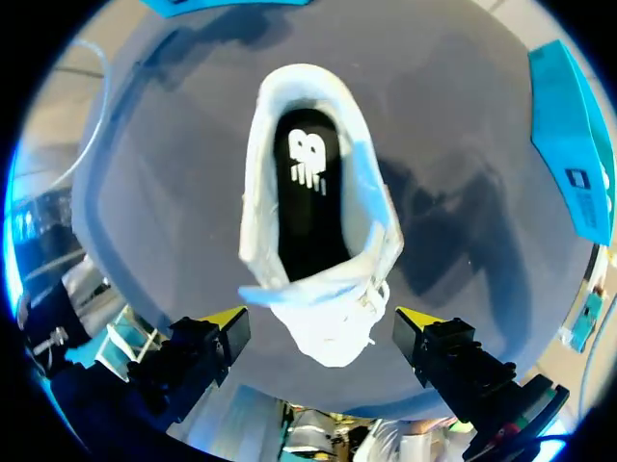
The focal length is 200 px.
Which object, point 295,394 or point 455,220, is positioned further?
point 295,394

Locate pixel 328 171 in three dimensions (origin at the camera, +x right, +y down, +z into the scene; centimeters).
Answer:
(0.5, -5.6, 17.0)

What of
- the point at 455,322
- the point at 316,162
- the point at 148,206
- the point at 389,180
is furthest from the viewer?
the point at 148,206

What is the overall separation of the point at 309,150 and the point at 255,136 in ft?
0.178

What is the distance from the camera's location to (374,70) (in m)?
0.172

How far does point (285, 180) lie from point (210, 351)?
0.144 m

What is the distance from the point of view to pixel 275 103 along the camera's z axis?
0.107 meters

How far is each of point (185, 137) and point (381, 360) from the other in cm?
43.0

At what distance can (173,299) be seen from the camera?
262 millimetres

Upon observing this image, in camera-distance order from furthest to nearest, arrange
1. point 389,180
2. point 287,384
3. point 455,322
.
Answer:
point 287,384 → point 389,180 → point 455,322

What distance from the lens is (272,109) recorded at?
0.365 ft

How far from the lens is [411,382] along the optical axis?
0.281 metres

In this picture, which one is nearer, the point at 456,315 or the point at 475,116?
the point at 475,116

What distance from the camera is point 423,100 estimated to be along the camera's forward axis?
0.583 feet

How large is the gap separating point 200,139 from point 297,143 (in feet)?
0.481

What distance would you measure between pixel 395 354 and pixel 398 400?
0.169 m

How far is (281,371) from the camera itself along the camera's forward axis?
282mm

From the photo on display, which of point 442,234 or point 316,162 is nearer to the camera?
point 316,162

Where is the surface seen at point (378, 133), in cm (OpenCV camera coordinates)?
(6.0, -11.2, 19.3)

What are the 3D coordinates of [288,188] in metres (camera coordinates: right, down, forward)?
(-0.029, -0.043, 0.172)

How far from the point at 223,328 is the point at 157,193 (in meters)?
0.264

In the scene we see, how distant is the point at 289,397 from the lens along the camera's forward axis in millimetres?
302

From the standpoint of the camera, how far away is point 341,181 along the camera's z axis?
173mm
